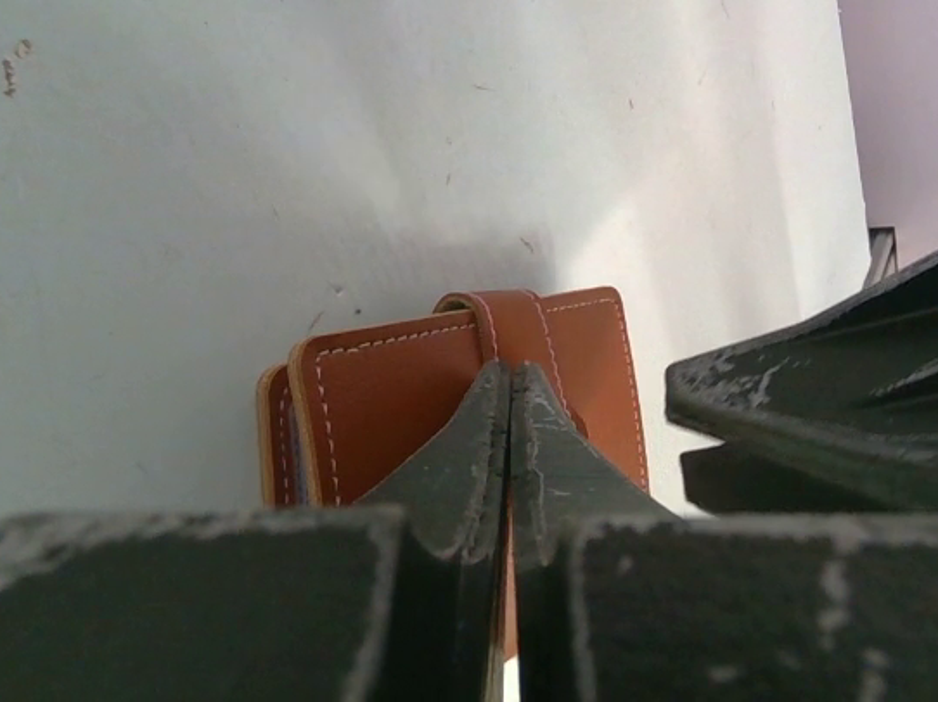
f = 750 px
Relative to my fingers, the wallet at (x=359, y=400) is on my left.
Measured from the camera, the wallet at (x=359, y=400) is 12 cm away.
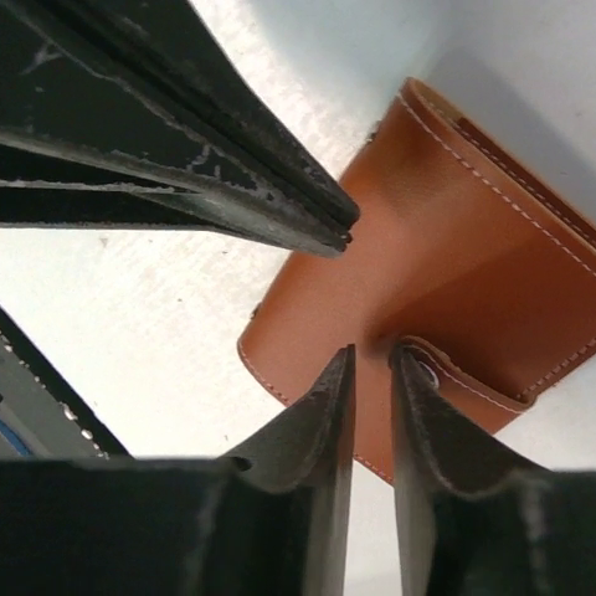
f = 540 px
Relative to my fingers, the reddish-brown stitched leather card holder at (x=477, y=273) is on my right.
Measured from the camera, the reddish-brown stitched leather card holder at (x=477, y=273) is 13 cm away.
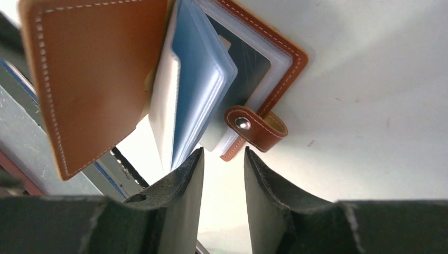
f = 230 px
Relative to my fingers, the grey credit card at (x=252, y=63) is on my right.
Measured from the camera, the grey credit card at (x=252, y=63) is 11 cm away.
